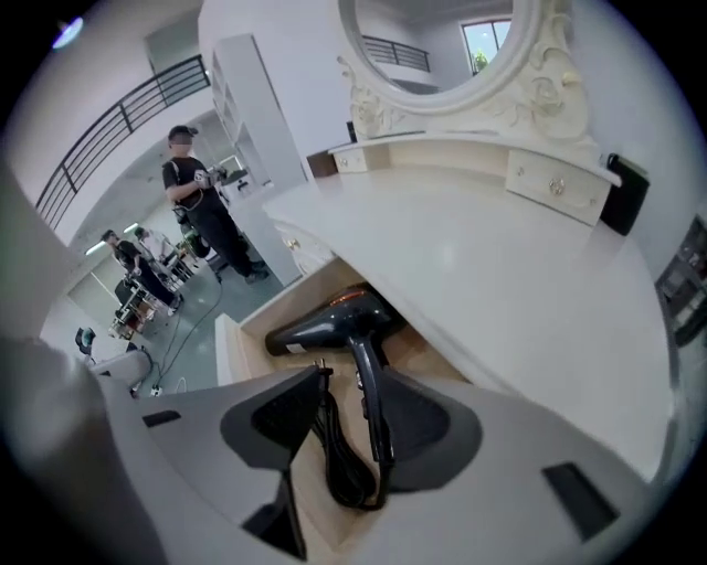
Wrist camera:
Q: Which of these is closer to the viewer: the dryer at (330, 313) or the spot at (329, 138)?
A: dryer at (330, 313)
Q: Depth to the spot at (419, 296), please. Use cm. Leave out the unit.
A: 13.4
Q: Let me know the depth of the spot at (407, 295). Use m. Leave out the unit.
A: 0.139
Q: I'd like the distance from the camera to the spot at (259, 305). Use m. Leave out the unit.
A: 1.384
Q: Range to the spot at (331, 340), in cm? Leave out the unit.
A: 21.1
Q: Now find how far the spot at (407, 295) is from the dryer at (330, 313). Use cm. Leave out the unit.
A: 10.7
